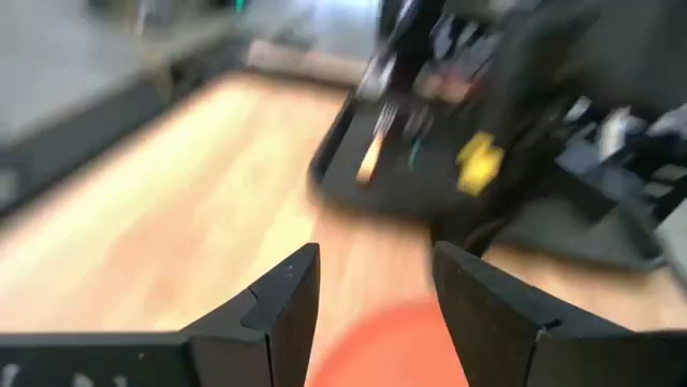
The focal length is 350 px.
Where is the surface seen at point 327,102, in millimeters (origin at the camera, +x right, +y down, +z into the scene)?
(-35, -180, 663)

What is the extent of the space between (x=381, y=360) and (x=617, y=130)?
0.589 metres

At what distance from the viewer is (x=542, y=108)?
0.227m

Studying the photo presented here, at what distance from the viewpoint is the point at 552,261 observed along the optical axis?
401 millimetres

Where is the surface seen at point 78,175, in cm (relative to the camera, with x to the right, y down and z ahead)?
(-33.1, -2.6, 42.6)

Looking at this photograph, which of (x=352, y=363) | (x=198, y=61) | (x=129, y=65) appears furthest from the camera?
(x=129, y=65)

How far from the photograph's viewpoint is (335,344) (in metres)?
0.297

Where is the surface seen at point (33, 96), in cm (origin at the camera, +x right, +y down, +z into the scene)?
(-198.6, -64.1, 218.7)

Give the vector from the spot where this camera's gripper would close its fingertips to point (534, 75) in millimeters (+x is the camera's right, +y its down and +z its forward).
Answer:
(105, -93, 101)

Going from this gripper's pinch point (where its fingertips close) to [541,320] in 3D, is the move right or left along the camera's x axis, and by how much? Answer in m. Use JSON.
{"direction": "right", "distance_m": 0.023}

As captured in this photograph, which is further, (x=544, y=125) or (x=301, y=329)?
(x=544, y=125)

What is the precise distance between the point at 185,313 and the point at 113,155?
283 millimetres

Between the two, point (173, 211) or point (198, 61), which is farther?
point (198, 61)

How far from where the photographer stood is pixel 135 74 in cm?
258.0

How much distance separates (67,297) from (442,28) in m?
0.642

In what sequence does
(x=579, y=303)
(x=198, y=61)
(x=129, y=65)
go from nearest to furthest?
(x=579, y=303)
(x=198, y=61)
(x=129, y=65)

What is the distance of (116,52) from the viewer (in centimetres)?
287.4

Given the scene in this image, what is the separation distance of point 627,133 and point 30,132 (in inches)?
102.12

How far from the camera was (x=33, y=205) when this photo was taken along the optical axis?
0.379 m

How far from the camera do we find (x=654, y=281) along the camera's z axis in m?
0.397

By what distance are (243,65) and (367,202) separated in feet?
1.551

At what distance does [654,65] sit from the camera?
0.167 meters

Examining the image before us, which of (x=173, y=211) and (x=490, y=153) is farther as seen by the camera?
(x=173, y=211)

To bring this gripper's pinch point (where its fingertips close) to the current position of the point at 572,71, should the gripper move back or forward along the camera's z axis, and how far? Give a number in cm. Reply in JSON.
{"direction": "forward", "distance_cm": 7.7}

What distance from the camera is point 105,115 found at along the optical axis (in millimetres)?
2089

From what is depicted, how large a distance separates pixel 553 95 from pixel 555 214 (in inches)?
12.25

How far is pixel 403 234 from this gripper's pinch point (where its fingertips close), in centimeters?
30.8
